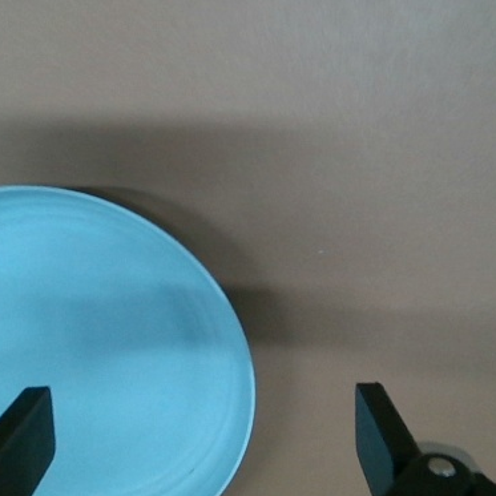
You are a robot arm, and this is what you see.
How far is the light blue plate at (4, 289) in front of your fingers, counting only the direction they point? -> 92 mm
What vertical offset, in the gripper frame, lies between the light blue plate and the gripper's approach axis? -> 7 mm up
How far left/right must the TCP travel to sit in line with the light blue plate? -> 105 mm left
